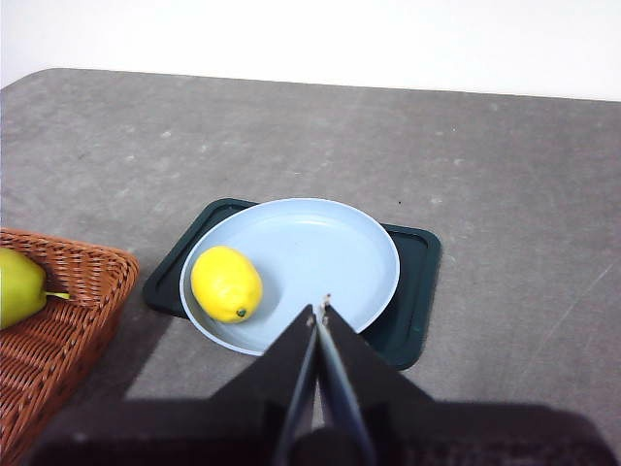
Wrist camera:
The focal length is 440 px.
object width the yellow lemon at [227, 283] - 2.6 in
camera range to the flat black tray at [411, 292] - 15.8 in
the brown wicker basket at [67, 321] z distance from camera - 15.8 in
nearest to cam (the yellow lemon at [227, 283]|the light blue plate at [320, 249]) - the yellow lemon
